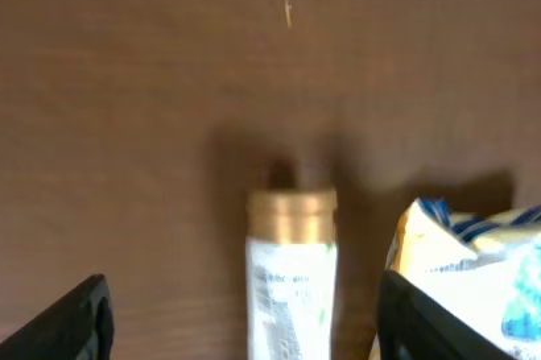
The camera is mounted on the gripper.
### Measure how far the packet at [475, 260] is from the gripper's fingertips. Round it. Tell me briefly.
From the end effector fingertips to the packet at [475, 260] it is 20 cm.

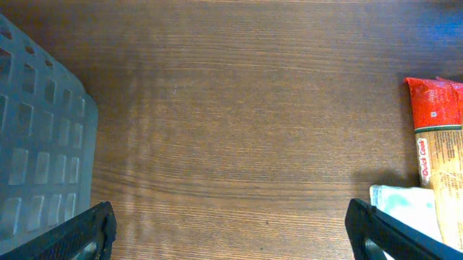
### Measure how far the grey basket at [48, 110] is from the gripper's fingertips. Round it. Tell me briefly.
From the end effector fingertips to the grey basket at [48, 110] it is 21 cm.

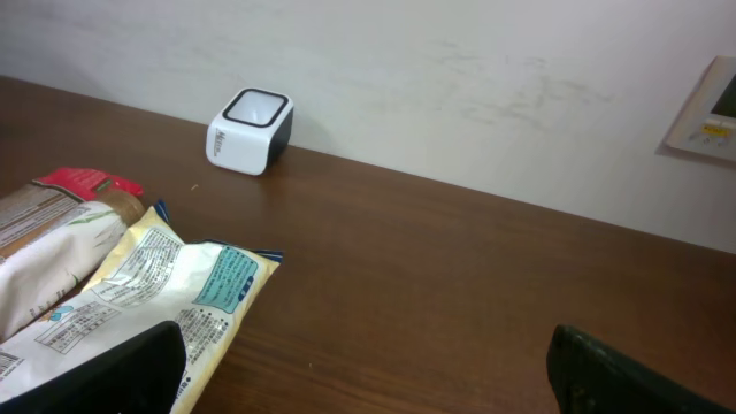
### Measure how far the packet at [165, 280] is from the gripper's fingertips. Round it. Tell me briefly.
From the end effector fingertips to the packet at [165, 280] it is 25 cm.

